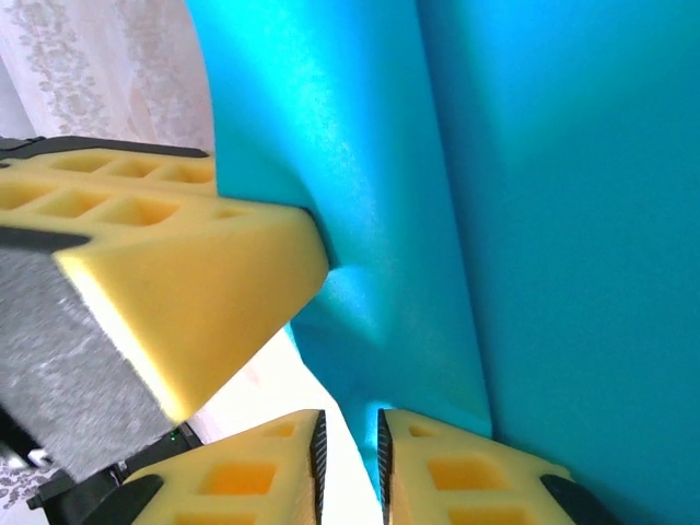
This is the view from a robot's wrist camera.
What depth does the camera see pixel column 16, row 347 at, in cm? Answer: About 6.6 centimetres
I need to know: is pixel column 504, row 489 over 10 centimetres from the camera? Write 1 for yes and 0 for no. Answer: 0
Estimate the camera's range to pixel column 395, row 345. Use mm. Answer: About 79 millimetres
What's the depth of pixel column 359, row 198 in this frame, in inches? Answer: About 2.7 inches
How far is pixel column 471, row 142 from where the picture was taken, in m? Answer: About 0.060 metres
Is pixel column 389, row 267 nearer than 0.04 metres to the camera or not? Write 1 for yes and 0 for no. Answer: 0
